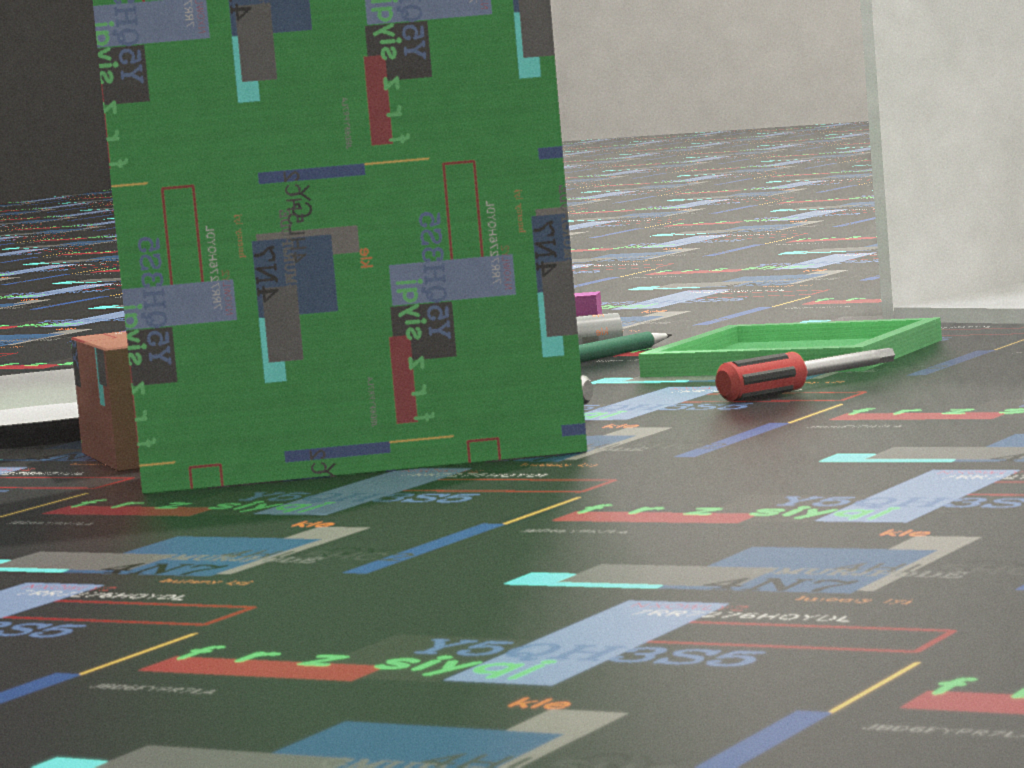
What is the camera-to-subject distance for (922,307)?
1615 mm

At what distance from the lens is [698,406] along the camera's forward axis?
133.0 centimetres

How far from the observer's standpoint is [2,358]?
1.880 m

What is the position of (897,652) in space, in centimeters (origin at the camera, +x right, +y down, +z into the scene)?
(10.4, 7.3, 77.6)

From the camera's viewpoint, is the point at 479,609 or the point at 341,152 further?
the point at 341,152

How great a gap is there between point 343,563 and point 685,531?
11.9 cm

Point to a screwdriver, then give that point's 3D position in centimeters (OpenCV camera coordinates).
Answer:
(785, 372), at (12.8, -0.5, 133.9)

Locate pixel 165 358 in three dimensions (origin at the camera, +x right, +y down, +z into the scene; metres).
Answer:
(-0.144, -0.011, 1.191)

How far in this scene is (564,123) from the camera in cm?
535.0

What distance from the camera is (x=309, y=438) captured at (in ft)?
3.934

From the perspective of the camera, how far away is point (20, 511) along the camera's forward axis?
3.871ft

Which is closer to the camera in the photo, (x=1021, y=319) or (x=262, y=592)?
(x=262, y=592)

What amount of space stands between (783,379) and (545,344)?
0.179 metres

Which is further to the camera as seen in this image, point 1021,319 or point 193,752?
point 1021,319

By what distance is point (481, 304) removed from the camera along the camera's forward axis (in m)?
1.198

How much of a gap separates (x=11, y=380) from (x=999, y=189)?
0.586m

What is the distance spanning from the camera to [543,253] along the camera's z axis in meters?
1.198

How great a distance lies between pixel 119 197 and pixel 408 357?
0.448 feet
